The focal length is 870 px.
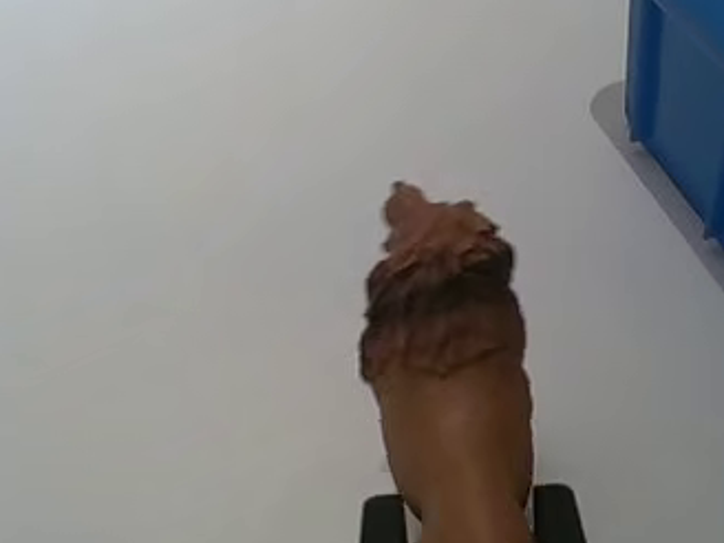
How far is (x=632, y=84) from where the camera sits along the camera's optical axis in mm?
251

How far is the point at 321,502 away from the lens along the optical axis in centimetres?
20.6

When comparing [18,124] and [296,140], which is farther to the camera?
[18,124]

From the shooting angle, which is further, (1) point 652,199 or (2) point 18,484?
(1) point 652,199

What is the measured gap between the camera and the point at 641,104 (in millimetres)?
253

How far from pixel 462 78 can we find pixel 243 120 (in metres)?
0.078

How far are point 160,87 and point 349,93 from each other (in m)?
0.070

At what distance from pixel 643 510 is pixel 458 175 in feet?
0.397

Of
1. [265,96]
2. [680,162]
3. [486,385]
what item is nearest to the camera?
[486,385]

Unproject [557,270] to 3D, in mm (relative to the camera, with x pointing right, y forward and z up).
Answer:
(56, 244, 0)

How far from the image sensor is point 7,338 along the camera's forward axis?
0.821 ft

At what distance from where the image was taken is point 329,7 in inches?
13.47

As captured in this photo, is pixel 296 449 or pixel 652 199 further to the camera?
pixel 652 199

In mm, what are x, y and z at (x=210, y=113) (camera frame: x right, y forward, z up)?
(-52, 307, 55)

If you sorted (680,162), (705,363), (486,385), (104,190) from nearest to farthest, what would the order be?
(486,385) < (705,363) < (680,162) < (104,190)

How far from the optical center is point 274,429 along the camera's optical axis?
0.724ft

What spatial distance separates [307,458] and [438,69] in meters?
0.156

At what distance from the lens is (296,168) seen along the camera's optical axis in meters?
0.283

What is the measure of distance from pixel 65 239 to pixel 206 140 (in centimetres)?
5.7

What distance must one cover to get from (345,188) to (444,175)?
32 millimetres

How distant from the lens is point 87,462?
22.1 centimetres

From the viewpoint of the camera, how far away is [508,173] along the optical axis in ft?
0.888

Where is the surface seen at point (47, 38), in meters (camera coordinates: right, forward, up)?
(-0.123, 0.348, 0.092)
